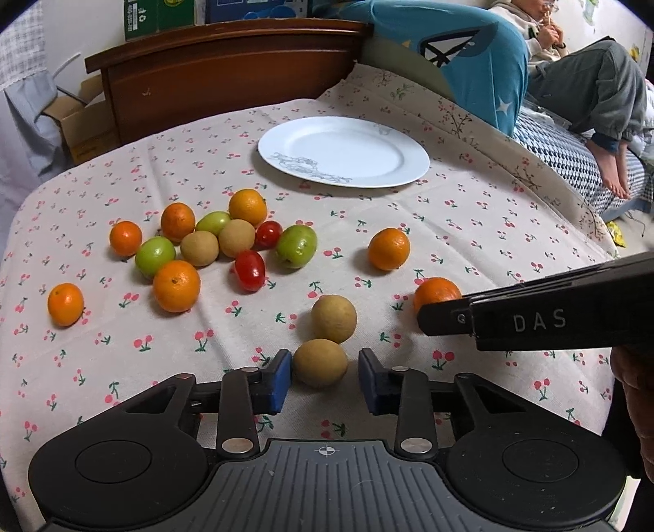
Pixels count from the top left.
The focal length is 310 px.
Judging from the image, how far is the bare white plate at [343, 152] from the wooden headboard at [229, 70]?
Answer: 26.7 cm
Judging from the image, how far is the brown round fruit at [319, 362] from the bed at [555, 148]?
Answer: 61.1 cm
Judging from the image, how far is the point at [351, 192] from the point at [338, 246]?
Answer: 8.2 cm
Judging from the image, how far is the point at [312, 365] from the cherry-print cloth at [469, 213]?
Answer: 23.7 cm
Judging from the image, how far is the point at [518, 230] from the point at [209, 145]?
Answer: 38.3 cm
Judging from the image, how far is the point at [166, 86] from the point at [358, 102]?
Answer: 32.2 cm
Are the camera and the bed at [555, 148] separated by more than 80 cm? (yes/no)
Answer: no
Estimate depth: the cherry-print cloth at [469, 213].
Answer: 28.7 cm
